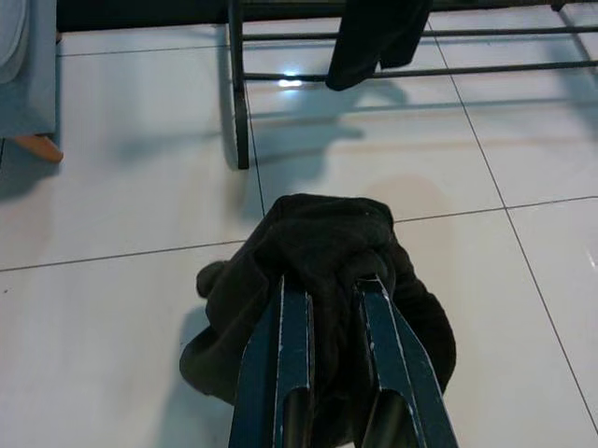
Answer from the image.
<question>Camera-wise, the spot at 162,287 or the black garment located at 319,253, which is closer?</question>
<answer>The black garment located at 319,253.</answer>
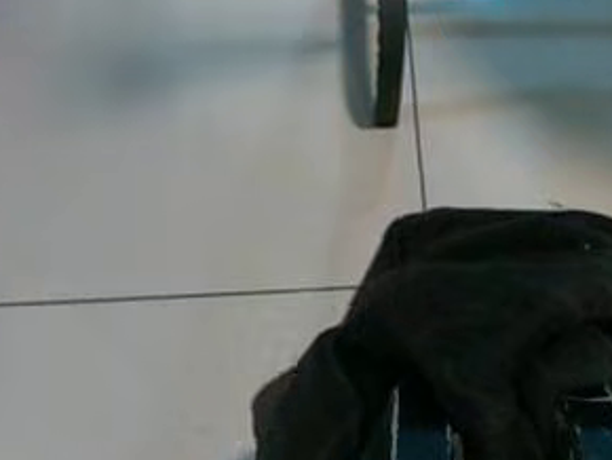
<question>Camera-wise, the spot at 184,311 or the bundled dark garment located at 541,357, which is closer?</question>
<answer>The bundled dark garment located at 541,357.</answer>
